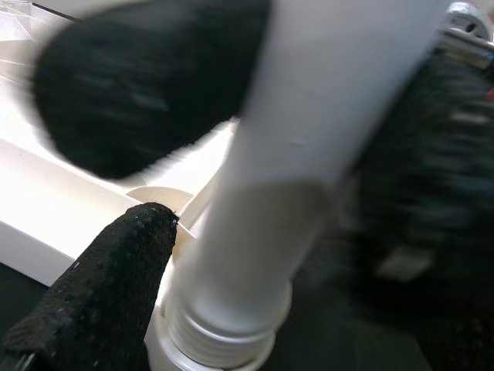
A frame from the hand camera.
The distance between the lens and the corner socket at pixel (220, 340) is 4.9 in.
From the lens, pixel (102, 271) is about 2.4 in away.
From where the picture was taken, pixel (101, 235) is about 3.0 in away.
